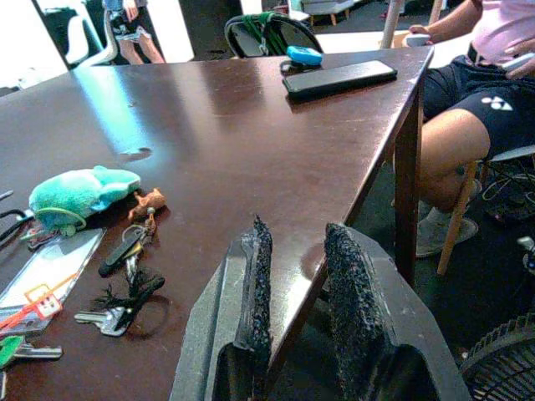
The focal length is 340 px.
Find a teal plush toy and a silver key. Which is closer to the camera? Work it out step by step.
Teal plush toy: at (69, 196), depth ≈ 30.1 cm
Silver key: at (104, 321), depth ≈ 21.8 cm
Depths: 21.8 < 30.1
Answer: silver key
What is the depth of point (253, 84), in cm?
58.6
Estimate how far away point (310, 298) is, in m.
0.209
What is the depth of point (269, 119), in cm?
44.8
